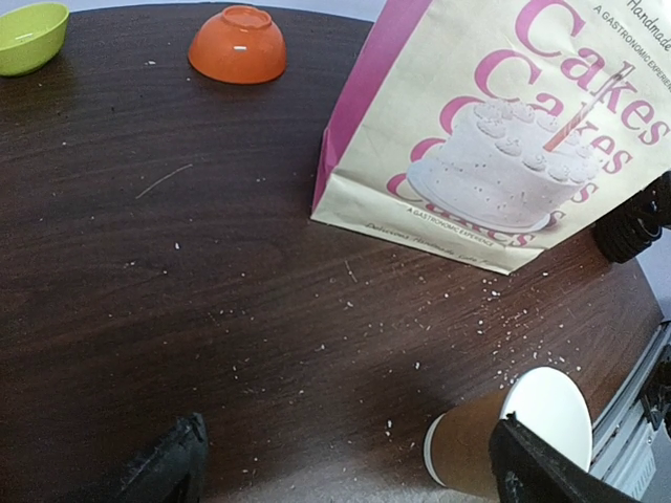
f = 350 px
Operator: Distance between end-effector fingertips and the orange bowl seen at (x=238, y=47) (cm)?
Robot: Roughly 36.1 cm
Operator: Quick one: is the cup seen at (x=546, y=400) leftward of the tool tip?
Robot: No
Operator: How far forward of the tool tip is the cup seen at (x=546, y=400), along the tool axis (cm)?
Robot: Roughly 6.2 cm
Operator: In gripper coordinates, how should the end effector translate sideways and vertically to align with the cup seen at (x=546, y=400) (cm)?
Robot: 11.6 cm to the right and 6.0 cm down
